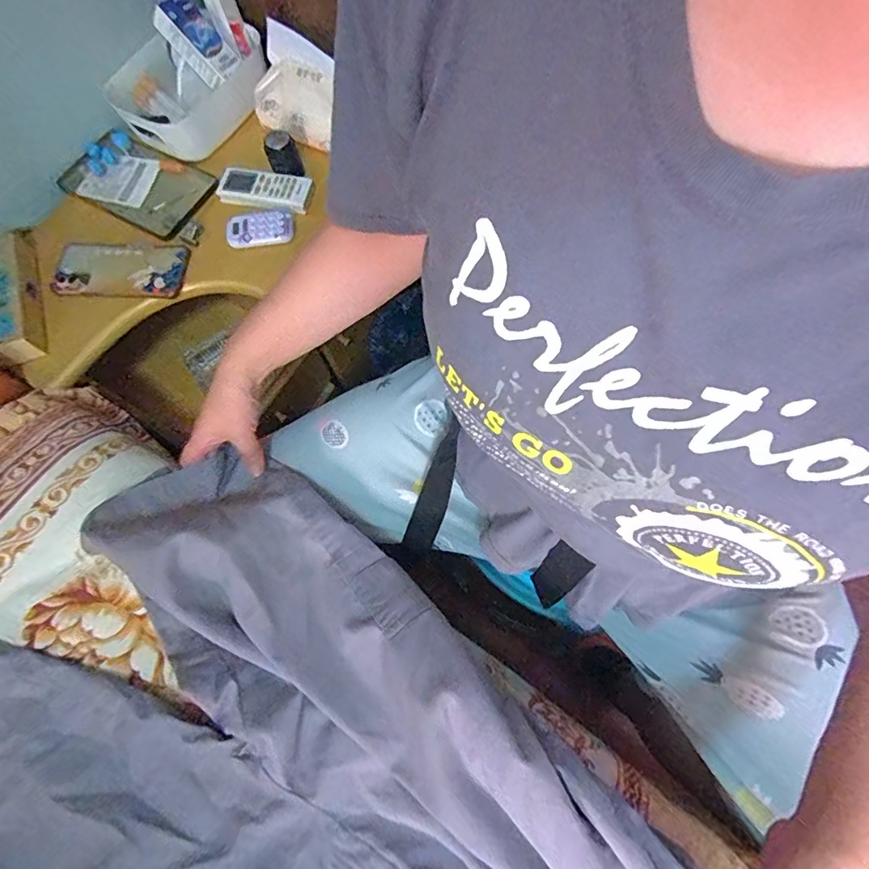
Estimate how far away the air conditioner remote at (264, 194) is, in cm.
65.0
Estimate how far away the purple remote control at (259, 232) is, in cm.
63.7
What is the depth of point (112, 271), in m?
0.617
